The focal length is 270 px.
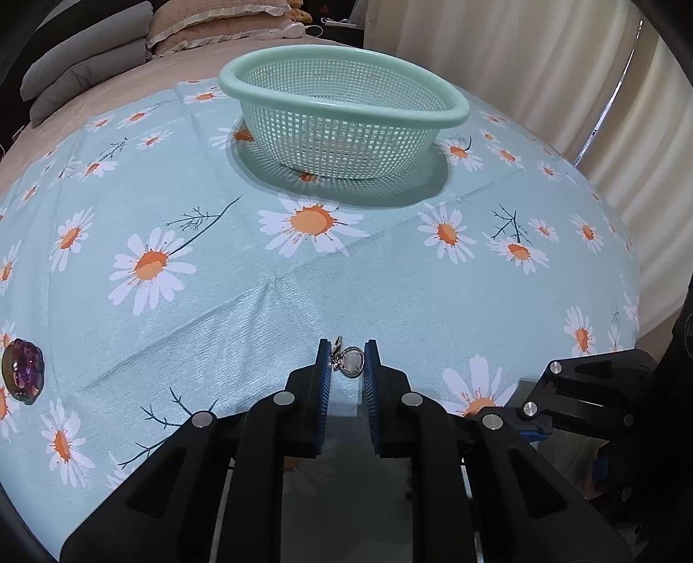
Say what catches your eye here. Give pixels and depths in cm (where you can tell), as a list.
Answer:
- small silver pendant (350, 363): 12.2 cm
- daisy-print cloth (390, 281): 15.2 cm
- purple iridescent jewel (24, 368)
- mint green mesh basket (347, 93)

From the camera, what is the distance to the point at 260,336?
0.121 metres

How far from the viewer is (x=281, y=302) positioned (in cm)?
13.2

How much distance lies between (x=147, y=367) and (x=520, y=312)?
8.98 inches

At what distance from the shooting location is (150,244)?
0.436 ft

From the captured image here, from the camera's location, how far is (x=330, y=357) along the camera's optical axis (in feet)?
0.390

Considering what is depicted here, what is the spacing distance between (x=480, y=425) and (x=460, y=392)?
0.067 metres

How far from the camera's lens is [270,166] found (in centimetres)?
19.2

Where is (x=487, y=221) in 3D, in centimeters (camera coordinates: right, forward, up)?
(12.4, 20.5, 5.3)

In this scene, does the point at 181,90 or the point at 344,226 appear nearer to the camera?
the point at 344,226

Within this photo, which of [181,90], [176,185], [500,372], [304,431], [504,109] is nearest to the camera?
[304,431]

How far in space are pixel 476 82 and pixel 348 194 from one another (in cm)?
121.8

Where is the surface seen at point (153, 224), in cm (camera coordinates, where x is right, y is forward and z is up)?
(-12.7, 14.1, 3.7)

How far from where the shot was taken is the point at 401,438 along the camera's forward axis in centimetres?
6.3

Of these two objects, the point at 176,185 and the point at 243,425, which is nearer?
the point at 243,425

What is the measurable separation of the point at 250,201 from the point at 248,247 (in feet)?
0.134

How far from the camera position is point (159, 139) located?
0.621 feet

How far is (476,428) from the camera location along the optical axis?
62 mm
